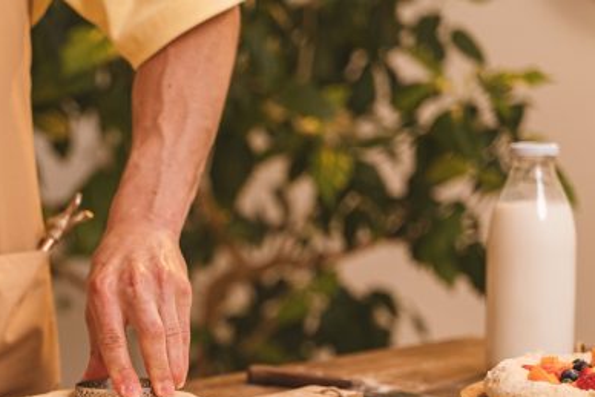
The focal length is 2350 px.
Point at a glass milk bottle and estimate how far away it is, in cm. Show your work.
Position in the image: (531, 261)
Endpoints: (526, 351), (535, 143)
Size in pixels = √((535 − 526)² + (351 − 143)²) = 208 px
True size ≈ 21.1 cm
Depth = focal length × true size / size in pixels = 2350 × 21.1 / 208 = 238.4 cm
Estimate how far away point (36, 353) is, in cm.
229.0
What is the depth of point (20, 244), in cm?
227.1
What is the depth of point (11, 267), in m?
2.228
